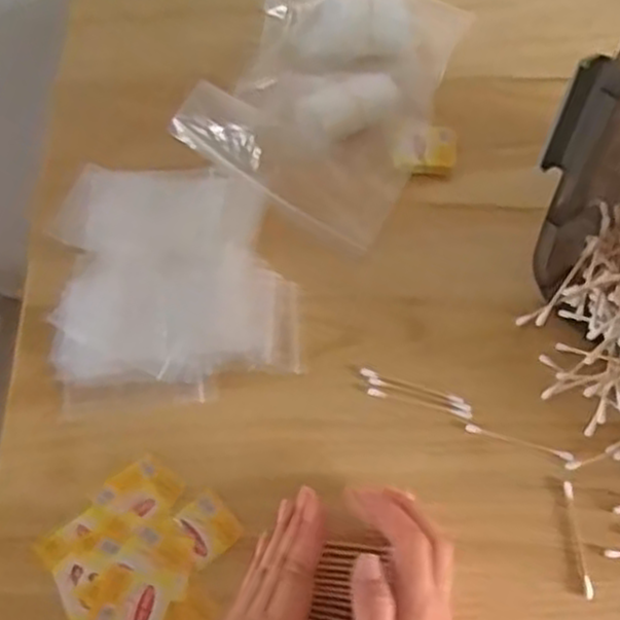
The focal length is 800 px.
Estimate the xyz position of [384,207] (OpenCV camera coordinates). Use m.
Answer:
(0.057, -0.078, 0.617)

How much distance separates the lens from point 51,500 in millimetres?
513

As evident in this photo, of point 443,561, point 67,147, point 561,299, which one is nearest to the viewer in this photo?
point 443,561

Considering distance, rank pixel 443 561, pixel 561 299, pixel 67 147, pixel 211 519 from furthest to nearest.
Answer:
pixel 67 147 → pixel 561 299 → pixel 211 519 → pixel 443 561

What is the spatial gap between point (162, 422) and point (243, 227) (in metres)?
0.155

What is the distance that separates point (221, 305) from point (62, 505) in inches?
6.60

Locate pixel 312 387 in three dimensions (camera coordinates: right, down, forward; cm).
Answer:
(0.1, 5.3, 54.9)

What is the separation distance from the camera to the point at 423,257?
0.592m

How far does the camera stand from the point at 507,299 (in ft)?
1.886

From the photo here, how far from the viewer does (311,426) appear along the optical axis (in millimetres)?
535

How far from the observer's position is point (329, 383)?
21.64 inches

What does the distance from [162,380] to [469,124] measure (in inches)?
12.42

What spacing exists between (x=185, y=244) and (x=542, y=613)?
0.342m

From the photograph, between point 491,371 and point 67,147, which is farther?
point 67,147

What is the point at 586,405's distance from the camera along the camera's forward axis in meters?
0.532

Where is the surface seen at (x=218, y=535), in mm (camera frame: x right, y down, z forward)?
(-57, 141, 500)

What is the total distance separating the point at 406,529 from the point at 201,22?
479mm

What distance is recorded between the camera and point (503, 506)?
505 mm

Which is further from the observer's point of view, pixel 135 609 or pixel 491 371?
pixel 491 371

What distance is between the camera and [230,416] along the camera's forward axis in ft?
1.770

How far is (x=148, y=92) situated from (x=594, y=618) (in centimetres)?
53.6

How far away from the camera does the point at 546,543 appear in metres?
0.492

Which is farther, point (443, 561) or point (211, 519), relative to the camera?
point (211, 519)
